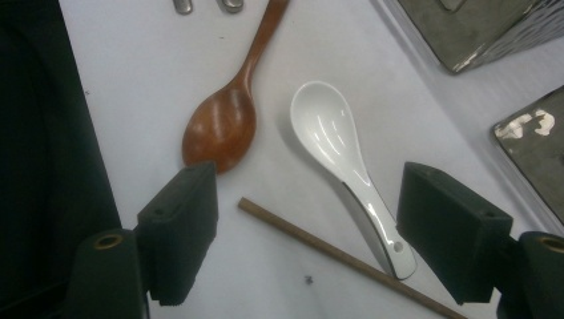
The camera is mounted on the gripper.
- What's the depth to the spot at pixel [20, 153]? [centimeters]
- The camera is 19.8 centimeters from the spot at pixel [20, 153].
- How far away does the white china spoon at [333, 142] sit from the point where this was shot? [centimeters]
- The depth is 18.8 centimeters.
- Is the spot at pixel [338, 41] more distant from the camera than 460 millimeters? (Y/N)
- N
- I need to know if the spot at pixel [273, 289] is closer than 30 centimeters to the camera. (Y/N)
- Y
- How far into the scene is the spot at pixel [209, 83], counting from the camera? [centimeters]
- Maybe 20.5 centimeters.
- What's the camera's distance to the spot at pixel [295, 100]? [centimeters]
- 18.5 centimeters, roughly.
